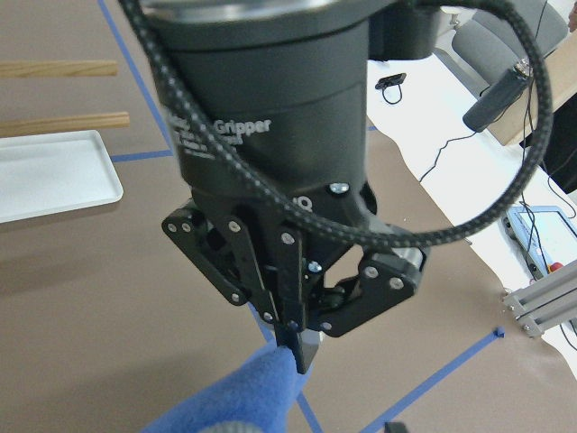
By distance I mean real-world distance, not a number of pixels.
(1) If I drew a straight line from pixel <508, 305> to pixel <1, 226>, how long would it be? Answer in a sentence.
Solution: My estimate is 66.0 cm.
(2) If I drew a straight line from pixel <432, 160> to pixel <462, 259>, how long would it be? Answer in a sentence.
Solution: My estimate is 40.8 cm.
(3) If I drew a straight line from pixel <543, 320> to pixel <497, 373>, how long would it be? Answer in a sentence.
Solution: My estimate is 11.2 cm.
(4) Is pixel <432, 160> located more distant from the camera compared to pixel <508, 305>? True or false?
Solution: true
